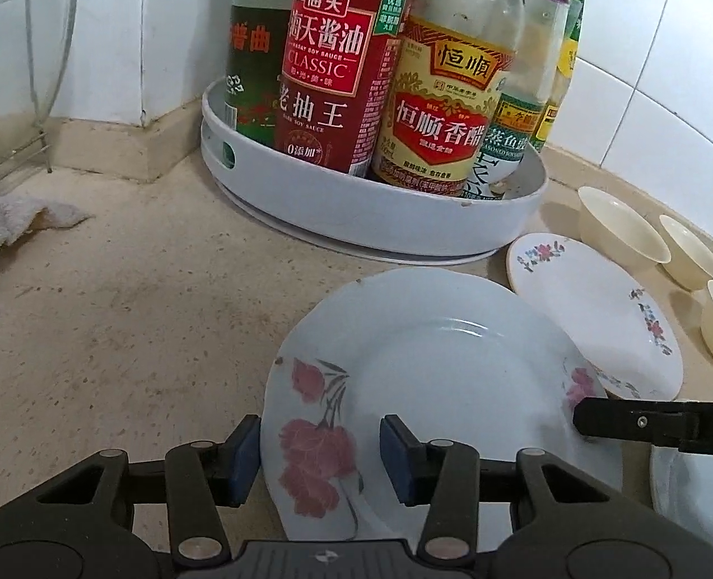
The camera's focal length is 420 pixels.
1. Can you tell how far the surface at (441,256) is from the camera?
Looks like 11.1 inches.
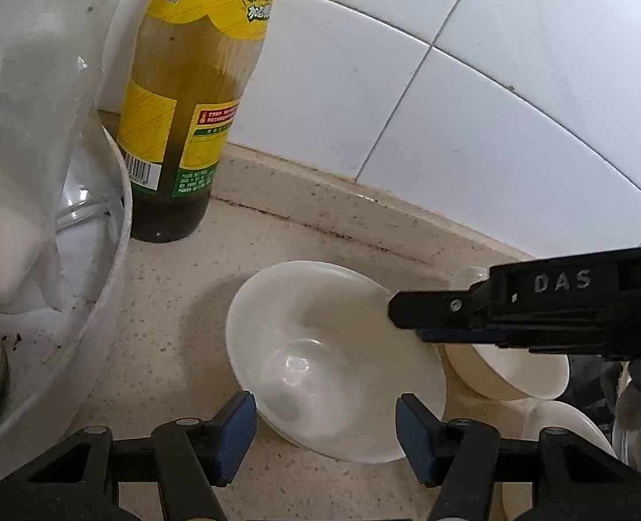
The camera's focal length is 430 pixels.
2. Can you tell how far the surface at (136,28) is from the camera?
Looks like 9.1 inches.
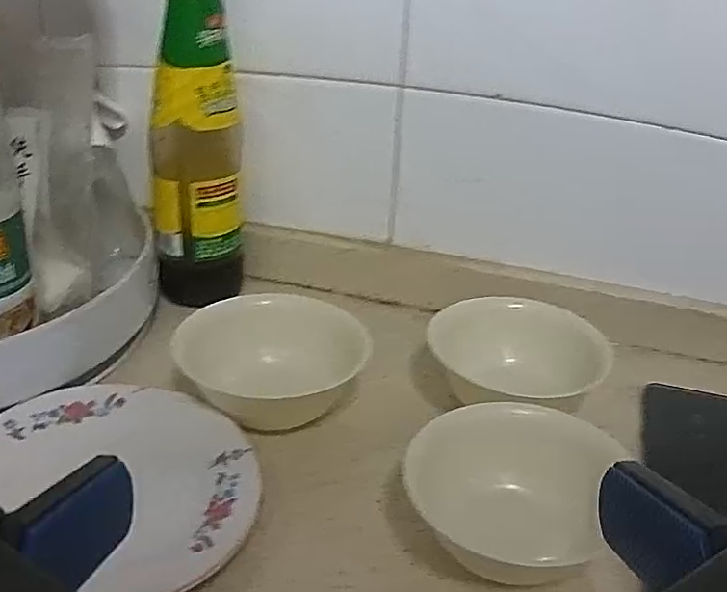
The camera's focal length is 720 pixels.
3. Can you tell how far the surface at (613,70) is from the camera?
Looks like 18.0 inches.
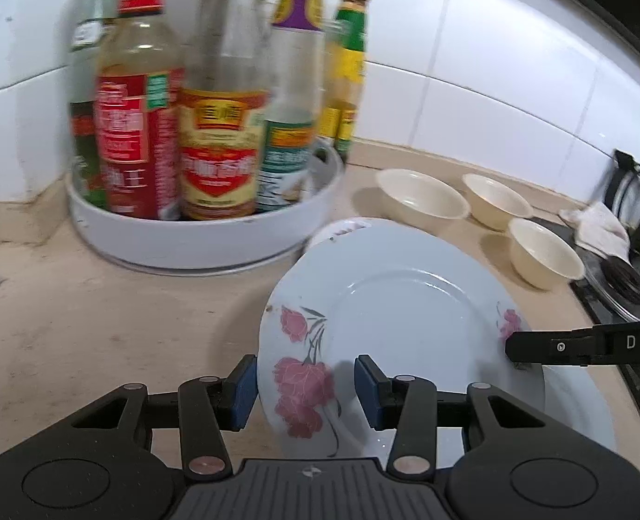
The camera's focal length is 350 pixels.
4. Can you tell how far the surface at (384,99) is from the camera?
Looks like 19.0 inches.
